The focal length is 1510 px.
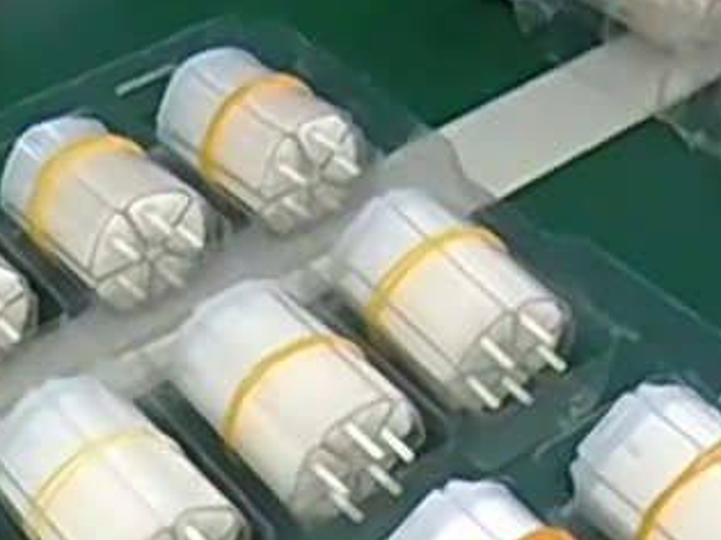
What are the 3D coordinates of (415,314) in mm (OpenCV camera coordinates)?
(14, 11, 382)

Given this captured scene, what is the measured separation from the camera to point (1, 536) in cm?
33.6

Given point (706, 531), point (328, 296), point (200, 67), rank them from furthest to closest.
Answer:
point (200, 67)
point (328, 296)
point (706, 531)

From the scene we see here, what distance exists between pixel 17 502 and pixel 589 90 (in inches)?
9.60

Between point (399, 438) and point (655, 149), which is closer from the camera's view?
point (399, 438)

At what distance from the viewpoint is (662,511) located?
0.329 meters

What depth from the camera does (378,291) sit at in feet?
1.280

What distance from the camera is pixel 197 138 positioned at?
0.448m

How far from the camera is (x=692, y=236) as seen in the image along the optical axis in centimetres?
45.9

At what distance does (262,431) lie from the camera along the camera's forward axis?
13.90 inches

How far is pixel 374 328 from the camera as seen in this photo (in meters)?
0.390

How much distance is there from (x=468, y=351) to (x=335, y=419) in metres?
0.042

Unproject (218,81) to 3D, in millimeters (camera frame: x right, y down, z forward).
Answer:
(-42, -55, 451)

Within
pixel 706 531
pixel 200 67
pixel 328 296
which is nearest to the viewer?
pixel 706 531

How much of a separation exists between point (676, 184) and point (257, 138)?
5.09 inches

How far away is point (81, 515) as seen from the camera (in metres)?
0.335

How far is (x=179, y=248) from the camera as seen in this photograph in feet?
1.355

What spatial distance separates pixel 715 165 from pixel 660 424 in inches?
5.69

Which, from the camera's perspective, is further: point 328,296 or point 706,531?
point 328,296

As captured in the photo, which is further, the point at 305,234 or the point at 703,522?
the point at 305,234

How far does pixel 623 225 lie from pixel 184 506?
192 mm

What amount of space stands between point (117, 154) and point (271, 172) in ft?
0.146

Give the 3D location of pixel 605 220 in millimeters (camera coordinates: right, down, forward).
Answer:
(75, -15, 470)
